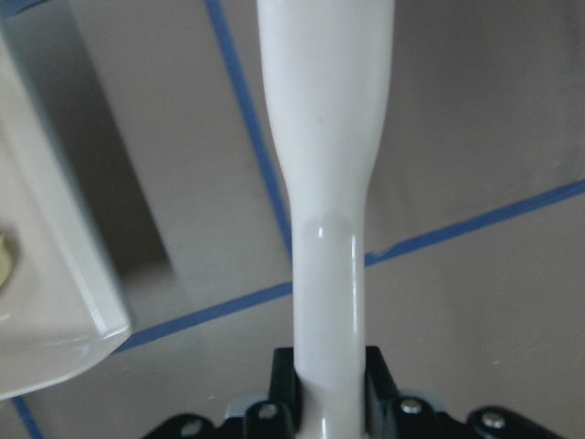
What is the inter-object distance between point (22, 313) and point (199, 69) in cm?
21.6

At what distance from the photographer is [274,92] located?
121 mm

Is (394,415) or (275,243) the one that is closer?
(394,415)

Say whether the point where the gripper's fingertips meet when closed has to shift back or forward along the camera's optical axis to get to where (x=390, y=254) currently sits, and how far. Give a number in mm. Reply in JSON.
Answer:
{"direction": "forward", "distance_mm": 146}

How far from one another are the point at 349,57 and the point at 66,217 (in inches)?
9.91

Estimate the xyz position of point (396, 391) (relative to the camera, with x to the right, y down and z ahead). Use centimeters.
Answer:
(3.0, 5.1, 12.5)

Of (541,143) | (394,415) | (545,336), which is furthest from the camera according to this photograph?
(545,336)

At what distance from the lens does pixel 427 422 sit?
4.22 inches

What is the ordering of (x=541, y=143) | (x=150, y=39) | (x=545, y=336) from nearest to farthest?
(x=150, y=39)
(x=541, y=143)
(x=545, y=336)

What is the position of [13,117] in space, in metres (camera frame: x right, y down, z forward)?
(-0.184, -0.068, 0.277)

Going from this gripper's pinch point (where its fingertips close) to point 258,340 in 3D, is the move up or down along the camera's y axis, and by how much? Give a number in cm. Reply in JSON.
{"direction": "down", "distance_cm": 3.2}

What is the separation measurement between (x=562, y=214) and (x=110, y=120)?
1.052 ft

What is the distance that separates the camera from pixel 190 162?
11.36 inches

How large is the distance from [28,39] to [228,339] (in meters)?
0.24

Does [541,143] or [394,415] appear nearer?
[394,415]

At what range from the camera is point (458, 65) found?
27.9 centimetres

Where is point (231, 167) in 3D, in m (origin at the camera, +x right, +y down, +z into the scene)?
(-0.042, -0.036, 0.290)

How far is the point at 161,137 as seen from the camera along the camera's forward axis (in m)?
0.28

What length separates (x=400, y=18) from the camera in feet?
0.89

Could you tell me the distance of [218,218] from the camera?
29.8 centimetres

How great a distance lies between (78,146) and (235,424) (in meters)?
0.24

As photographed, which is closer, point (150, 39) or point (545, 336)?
point (150, 39)

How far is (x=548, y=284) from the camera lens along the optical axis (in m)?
0.31

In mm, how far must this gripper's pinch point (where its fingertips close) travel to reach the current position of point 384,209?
162

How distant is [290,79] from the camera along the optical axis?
0.383 ft

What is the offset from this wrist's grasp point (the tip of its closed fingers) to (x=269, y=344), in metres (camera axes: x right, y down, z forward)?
(-0.031, 0.035, 0.159)
